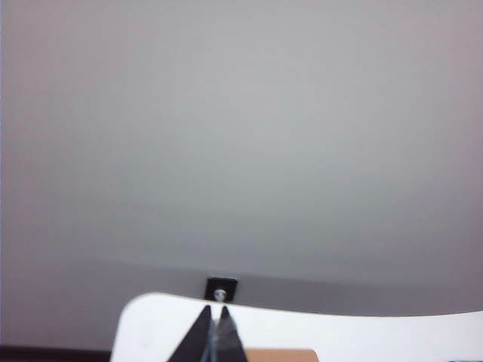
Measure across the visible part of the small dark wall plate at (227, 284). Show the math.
Physical size ≈ 8.4 cm
Opposite edges: (206, 287), (234, 291)
Size in pixels = √((234 − 206)² + (291 − 287)²) = 28 px
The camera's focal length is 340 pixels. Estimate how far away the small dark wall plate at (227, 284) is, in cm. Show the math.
Depth = focal length × physical size / size in pixels = 340 × 8.4 / 28 = 102.0 cm
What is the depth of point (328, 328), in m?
0.548
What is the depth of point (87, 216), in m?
0.847
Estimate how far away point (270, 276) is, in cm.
99.9
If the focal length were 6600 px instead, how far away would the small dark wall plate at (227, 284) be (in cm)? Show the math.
Depth = focal length × physical size / size in pixels = 6600 × 8.4 / 28 = 1980.0 cm
